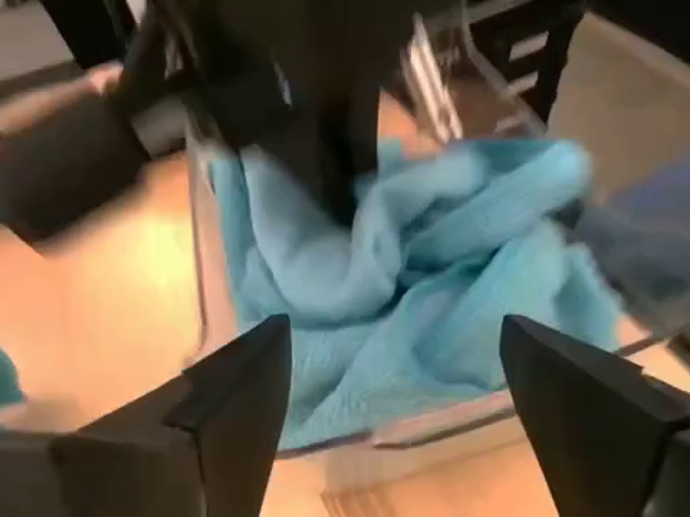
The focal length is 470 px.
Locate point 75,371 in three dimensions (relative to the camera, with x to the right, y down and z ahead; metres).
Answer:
(-0.150, 0.063, 0.261)

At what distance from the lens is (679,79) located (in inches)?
62.05

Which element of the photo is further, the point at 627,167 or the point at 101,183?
the point at 627,167

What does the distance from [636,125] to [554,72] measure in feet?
3.99

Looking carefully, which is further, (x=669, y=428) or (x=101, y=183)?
(x=101, y=183)

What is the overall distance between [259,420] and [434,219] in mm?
103

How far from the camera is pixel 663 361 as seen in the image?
0.23 meters

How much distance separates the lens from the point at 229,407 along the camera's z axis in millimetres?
68

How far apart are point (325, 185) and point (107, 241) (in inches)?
8.45

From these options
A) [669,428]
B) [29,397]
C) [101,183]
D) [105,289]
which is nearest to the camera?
[669,428]

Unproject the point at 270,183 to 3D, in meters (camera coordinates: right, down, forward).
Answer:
(-0.029, -0.029, 0.183)

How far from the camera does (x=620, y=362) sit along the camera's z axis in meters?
0.08

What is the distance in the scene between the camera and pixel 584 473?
0.07 metres

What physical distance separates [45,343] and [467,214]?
10.07 inches

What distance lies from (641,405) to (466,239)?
10.0 centimetres

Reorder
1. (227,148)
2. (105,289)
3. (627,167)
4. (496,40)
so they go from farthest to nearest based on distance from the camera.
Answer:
1. (627,167)
2. (496,40)
3. (105,289)
4. (227,148)

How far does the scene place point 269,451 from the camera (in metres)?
0.09

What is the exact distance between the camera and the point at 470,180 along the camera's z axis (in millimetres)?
158

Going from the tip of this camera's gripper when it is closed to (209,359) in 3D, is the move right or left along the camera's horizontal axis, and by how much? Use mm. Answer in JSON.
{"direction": "left", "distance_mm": 36}

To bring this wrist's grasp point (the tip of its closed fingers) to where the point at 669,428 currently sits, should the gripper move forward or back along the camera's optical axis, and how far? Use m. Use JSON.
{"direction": "back", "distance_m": 0.052}

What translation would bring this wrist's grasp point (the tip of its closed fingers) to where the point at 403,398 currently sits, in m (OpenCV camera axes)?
(0.006, 0.024, 0.038)

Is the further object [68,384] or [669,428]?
[68,384]

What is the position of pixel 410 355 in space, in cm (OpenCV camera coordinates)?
(2.1, 3.1, 14.9)

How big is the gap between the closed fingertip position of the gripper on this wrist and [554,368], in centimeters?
3.6

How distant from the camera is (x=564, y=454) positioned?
3.15 inches

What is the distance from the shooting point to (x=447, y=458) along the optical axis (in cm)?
20.9

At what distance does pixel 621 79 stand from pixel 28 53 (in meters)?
2.48
